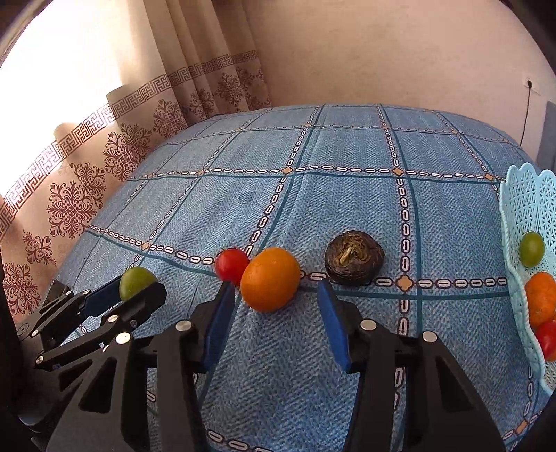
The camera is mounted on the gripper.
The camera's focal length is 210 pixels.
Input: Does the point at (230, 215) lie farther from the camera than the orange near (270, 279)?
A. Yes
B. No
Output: A
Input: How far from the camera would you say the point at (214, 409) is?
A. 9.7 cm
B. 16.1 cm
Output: A
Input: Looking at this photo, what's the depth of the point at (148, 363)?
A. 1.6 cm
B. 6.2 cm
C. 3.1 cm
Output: B
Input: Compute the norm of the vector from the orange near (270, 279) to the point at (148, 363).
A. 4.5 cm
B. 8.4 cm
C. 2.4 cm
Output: B
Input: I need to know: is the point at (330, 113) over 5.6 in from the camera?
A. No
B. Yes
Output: B
